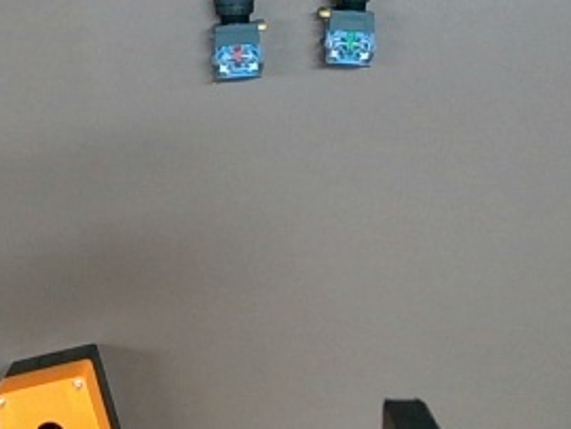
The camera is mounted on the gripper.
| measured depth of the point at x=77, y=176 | 24.3 inches. |
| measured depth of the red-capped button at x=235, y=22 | 23.1 inches. |
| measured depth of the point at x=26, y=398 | 23.3 inches. |
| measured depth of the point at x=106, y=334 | 25.6 inches. |
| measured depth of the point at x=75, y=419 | 23.5 inches. |
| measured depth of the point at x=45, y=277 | 25.0 inches. |
